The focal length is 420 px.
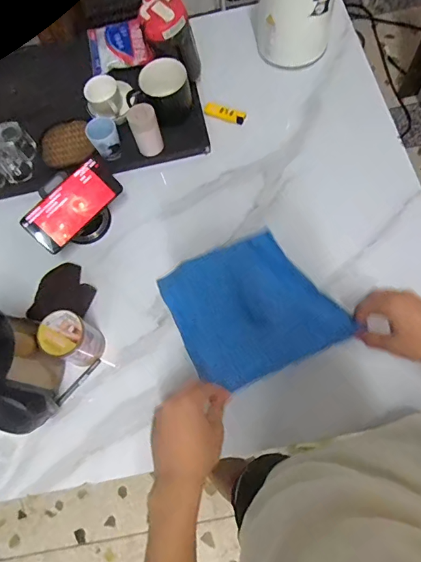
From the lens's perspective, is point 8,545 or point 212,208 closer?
point 212,208

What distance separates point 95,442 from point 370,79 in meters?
0.822

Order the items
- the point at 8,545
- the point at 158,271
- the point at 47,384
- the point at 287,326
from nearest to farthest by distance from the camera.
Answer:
1. the point at 287,326
2. the point at 47,384
3. the point at 158,271
4. the point at 8,545

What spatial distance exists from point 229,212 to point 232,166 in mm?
93

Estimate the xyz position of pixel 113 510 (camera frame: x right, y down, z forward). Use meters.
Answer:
(-0.294, 0.694, 1.257)

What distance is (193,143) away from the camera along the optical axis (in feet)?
2.586

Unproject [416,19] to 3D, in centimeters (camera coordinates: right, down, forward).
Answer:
(88.1, -111.8, 178.2)

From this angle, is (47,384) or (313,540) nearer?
(313,540)

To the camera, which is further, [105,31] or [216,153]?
[105,31]

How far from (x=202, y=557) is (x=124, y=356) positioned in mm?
828

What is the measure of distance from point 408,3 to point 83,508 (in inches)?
90.14

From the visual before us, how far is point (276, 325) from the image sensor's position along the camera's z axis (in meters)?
0.591

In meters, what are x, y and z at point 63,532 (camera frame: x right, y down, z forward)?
(-0.433, 0.740, 1.226)

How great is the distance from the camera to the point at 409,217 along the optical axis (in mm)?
722

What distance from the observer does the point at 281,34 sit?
0.804m

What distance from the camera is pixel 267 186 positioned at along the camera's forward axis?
754mm

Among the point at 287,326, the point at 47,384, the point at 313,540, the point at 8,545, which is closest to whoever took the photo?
the point at 313,540

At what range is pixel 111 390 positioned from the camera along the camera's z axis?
0.682 metres

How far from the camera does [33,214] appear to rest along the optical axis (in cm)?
67.9

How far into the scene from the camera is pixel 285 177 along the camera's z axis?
76.0cm

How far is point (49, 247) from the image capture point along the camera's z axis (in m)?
0.688

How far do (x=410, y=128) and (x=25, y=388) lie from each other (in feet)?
5.413

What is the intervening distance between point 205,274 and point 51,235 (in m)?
0.263
